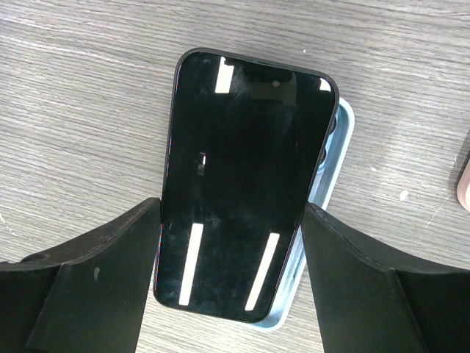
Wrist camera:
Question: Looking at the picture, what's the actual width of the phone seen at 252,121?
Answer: Around 0.07 metres, I'd say.

